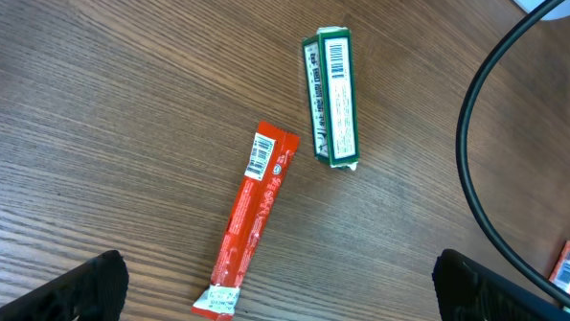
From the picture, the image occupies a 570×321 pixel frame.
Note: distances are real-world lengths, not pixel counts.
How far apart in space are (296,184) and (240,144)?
0.058m

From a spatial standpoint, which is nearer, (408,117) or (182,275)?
(182,275)

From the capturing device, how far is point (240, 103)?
22.7 centimetres

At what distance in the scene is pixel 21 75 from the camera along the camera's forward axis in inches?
6.96

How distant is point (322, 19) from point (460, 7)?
5.87 inches

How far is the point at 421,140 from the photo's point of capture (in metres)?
0.298

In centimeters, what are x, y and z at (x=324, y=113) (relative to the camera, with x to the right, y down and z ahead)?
(2.8, -3.4, 22.4)

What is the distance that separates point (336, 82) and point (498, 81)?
0.719ft

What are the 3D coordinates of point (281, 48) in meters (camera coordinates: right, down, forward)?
(-0.003, -0.084, 0.232)

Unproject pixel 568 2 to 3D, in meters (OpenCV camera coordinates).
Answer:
(0.266, -0.148, 0.290)

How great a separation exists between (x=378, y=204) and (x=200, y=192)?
163 mm

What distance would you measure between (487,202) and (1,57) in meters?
0.439

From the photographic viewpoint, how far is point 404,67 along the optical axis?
0.277 meters

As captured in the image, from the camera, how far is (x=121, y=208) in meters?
0.209

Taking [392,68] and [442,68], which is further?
[442,68]

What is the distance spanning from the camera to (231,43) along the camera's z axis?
0.714ft

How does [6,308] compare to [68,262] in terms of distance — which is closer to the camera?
[6,308]

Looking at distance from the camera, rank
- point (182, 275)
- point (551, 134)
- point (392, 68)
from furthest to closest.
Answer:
point (551, 134), point (392, 68), point (182, 275)

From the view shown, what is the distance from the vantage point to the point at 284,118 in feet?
0.793

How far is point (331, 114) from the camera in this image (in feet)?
0.726

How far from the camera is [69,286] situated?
7.1cm

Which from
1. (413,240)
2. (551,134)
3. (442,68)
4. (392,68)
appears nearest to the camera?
(392,68)

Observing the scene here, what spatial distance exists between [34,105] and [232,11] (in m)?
0.137
